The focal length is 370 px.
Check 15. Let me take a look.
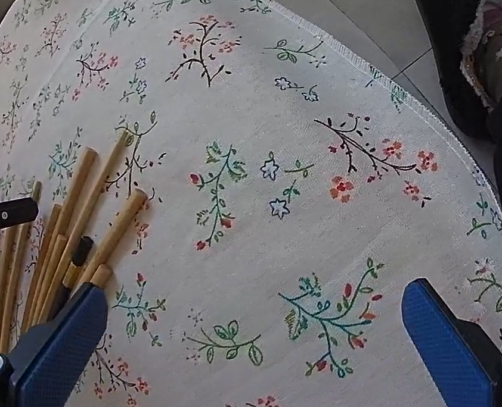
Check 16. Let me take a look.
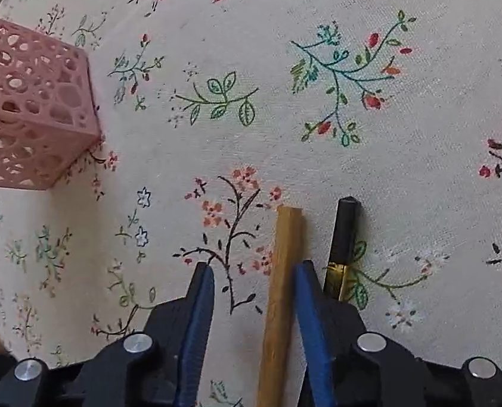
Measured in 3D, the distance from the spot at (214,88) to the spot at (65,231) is 12.6 centimeters.
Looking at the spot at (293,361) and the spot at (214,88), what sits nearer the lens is the spot at (293,361).
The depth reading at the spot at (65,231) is 19.7 centimeters.
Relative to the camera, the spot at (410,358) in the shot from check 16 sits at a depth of 6.8 centimeters.
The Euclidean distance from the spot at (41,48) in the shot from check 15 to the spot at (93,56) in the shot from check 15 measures 11.4 centimeters.
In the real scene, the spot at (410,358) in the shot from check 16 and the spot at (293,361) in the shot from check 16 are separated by 6.4 centimeters, point to point.
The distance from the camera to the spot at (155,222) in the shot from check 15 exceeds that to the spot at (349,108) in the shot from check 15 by 2.6 centimeters.
